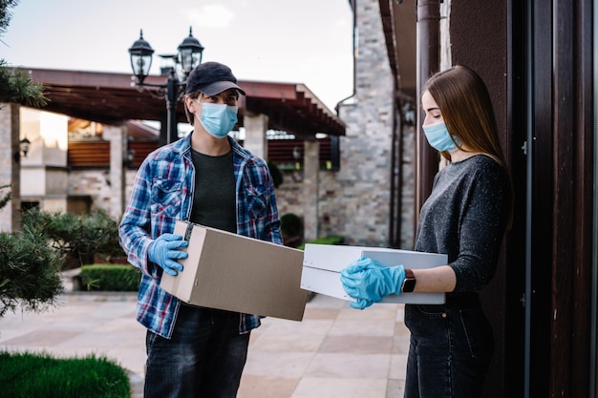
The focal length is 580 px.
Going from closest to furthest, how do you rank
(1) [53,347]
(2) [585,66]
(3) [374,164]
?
(2) [585,66] → (1) [53,347] → (3) [374,164]

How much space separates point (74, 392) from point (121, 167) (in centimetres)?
1046

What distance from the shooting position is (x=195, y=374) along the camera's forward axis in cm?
210

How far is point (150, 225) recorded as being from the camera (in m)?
2.21

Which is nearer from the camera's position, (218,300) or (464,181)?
(464,181)

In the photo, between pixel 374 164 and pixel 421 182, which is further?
pixel 374 164

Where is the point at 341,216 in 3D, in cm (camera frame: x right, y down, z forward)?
(110, 45, 1509)

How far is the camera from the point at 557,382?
4.66 feet

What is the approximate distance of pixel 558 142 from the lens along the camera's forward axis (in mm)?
1411

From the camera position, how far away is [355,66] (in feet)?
49.2

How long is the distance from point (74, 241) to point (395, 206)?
37.6 ft

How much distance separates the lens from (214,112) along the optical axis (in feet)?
7.32

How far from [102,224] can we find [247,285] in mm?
2616

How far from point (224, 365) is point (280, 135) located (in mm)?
14091

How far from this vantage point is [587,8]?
1341mm

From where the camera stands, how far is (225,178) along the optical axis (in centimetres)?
224

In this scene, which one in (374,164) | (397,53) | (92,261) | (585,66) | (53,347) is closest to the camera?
(585,66)

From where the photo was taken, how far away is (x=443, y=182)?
1661 mm

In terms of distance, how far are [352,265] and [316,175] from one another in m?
12.6

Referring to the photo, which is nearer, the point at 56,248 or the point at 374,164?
the point at 56,248

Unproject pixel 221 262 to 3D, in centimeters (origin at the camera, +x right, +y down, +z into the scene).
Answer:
(-25, 21, 188)

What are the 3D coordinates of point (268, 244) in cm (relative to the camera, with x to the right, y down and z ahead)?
(-10, 16, 199)

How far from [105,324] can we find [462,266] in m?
6.32
